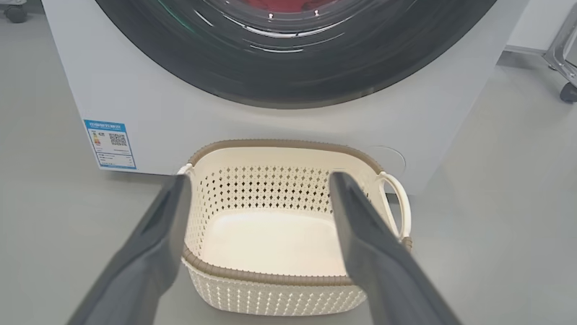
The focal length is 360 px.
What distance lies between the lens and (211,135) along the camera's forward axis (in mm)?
453

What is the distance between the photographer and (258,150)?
1.472 feet

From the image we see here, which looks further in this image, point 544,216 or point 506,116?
point 506,116

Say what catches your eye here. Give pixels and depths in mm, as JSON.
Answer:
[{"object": "small blue sticker", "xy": [109, 142], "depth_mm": 461}, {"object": "white washing machine", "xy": [138, 86], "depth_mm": 395}]

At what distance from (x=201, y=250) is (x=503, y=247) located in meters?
0.44

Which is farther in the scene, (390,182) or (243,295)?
(390,182)

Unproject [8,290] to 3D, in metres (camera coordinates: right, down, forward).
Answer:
(-0.323, 0.150, 0.390)

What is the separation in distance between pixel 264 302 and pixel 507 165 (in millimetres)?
551

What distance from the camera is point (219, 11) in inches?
13.37

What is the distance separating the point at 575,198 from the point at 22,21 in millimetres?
1214

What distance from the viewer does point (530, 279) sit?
536mm

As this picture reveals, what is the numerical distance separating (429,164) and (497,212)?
7.60 inches

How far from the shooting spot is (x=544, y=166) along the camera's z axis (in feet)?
2.34

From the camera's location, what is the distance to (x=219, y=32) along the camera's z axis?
1.116 ft

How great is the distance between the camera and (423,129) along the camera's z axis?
1.498 ft

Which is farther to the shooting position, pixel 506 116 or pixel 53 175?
pixel 506 116

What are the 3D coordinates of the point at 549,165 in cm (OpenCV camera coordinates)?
(49.8, 0.5, 71.6)

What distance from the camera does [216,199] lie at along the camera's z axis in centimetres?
46.4
